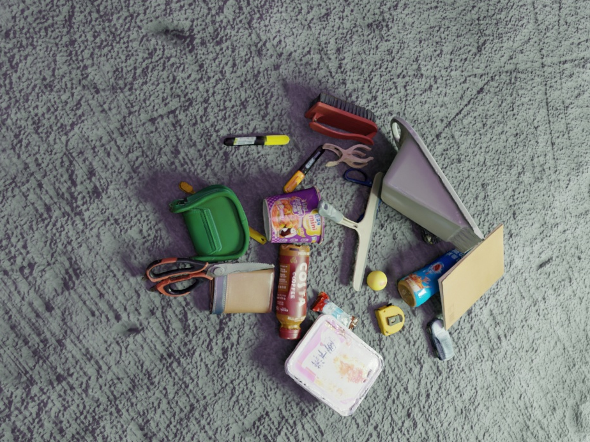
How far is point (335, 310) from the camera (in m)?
1.136
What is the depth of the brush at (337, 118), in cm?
114.6
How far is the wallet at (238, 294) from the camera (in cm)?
107.4
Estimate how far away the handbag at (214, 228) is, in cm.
102.6
